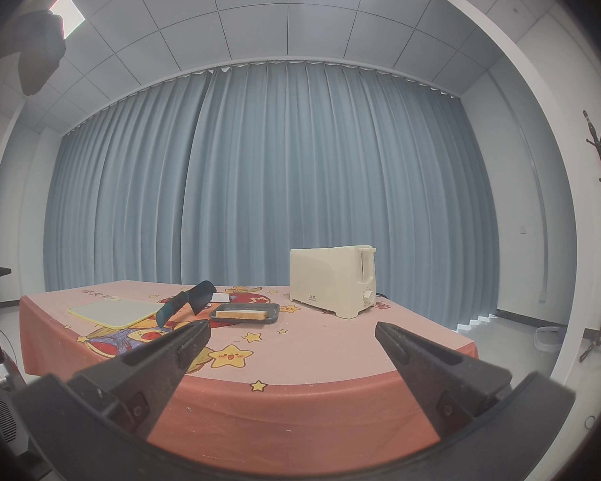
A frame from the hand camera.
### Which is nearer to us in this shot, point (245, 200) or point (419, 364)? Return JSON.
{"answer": "point (419, 364)"}

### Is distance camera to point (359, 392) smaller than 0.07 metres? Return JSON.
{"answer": false}

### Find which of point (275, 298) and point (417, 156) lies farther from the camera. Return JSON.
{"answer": "point (417, 156)"}

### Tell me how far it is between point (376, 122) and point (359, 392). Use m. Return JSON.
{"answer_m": 1.8}

